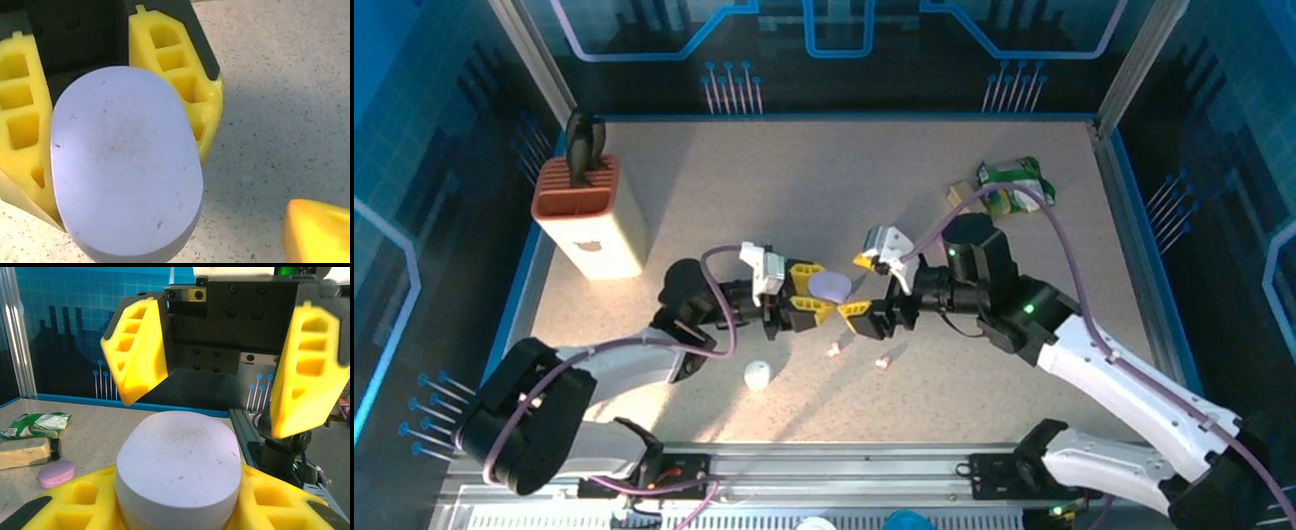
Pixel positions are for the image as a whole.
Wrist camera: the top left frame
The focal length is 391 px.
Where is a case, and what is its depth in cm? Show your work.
Location: (124, 162)
Edge pixels: (53, 179), (198, 158)
Size in the image = √((198 − 53)² + (179 − 158)²) = 147 px
Actual size ≈ 3.9 cm
Distance from the camera = focal length × actual size ÷ size in the image = 391 × 3.9 ÷ 147 = 10.4 cm
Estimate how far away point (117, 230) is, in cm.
9.5
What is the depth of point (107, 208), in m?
0.097
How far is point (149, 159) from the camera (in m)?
0.103
